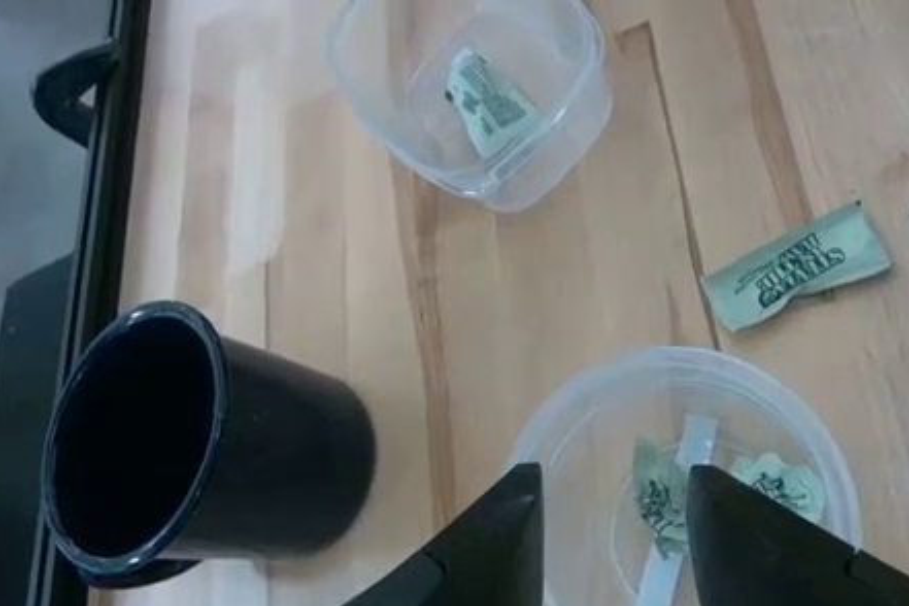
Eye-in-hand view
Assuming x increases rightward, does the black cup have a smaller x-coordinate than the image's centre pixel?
yes
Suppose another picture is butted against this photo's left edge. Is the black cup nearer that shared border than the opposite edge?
yes
